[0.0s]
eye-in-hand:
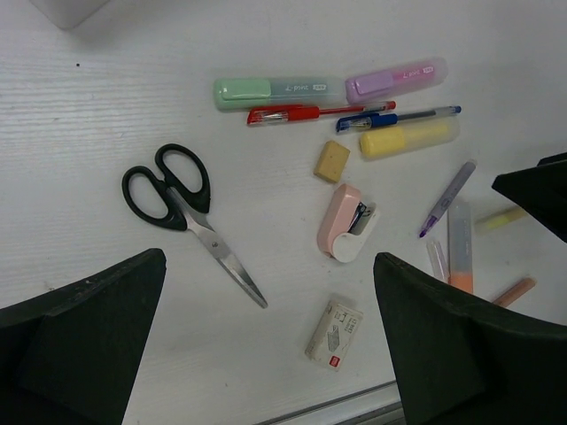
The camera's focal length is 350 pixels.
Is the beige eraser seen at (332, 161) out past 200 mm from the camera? yes
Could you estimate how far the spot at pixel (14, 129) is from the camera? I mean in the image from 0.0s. approx. 241 mm
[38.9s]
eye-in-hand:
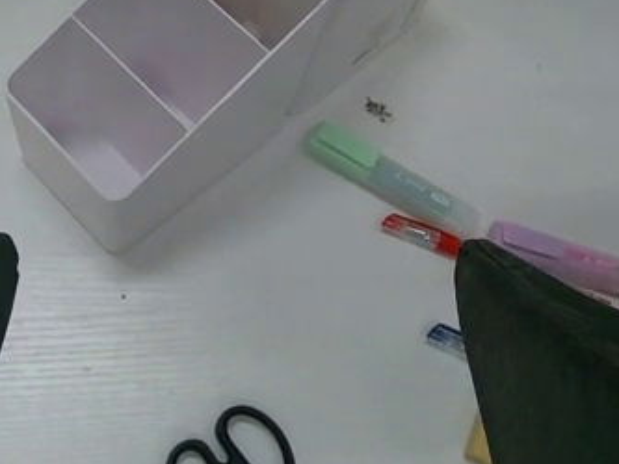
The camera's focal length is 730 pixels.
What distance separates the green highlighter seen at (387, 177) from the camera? approx. 458 mm
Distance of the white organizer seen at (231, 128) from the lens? approx. 385 mm
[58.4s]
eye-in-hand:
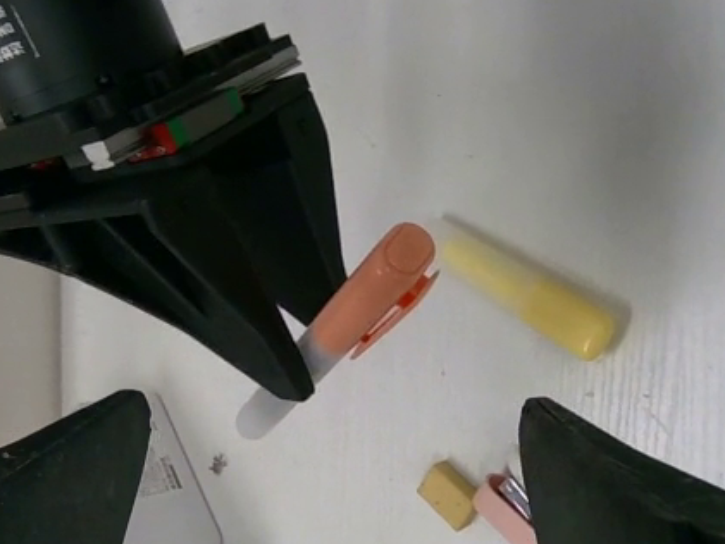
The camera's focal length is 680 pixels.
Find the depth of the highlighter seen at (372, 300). approx. 178 mm
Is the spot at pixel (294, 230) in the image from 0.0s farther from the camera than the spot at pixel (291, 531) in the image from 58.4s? no
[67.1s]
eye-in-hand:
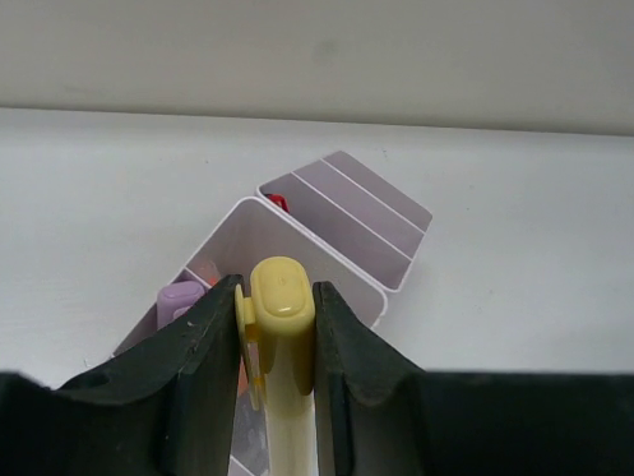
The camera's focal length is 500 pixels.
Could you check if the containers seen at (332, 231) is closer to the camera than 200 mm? no
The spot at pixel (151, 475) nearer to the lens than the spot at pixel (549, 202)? yes
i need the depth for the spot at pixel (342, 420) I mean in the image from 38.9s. approx. 399 mm
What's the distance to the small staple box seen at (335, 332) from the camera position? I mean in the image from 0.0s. approx. 305 mm
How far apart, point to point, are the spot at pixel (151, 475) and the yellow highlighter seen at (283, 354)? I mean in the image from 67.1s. approx. 58 mm
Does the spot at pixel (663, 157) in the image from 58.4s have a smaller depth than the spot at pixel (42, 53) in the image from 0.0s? no
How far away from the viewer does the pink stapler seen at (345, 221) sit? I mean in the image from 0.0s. approx. 298 mm
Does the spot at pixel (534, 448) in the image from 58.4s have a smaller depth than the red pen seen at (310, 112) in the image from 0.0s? yes
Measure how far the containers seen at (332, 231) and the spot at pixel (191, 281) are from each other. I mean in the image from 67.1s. approx. 99 mm
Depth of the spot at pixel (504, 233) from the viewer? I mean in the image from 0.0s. approx. 387 mm
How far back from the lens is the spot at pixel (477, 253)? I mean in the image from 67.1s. approx. 487 mm
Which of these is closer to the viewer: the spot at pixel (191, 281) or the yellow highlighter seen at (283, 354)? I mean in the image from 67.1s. the yellow highlighter seen at (283, 354)
